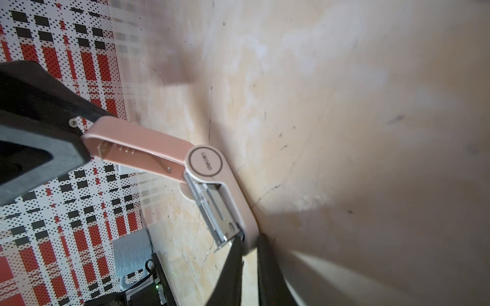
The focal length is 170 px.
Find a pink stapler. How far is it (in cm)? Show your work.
Pixel: (124, 143)
Edges: (106, 116), (257, 228)
Apparent size = sqrt((257 - 106)**2 + (228 - 116)**2) = 188 px
Real size ~ 10.9 cm
Distance from the camera = focal length * real size / apparent size = 170 * 10.9 / 188 = 9.9 cm
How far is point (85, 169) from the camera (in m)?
0.51
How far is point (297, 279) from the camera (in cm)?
8.1
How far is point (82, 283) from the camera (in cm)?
55.8
